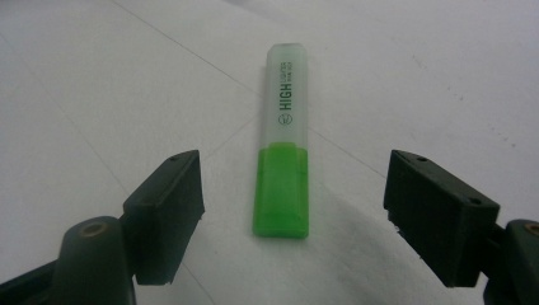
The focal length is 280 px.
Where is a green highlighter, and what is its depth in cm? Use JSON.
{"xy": [281, 200], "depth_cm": 11.7}
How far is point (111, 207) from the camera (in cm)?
14.0
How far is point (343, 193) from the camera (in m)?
0.13
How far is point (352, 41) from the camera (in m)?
0.19
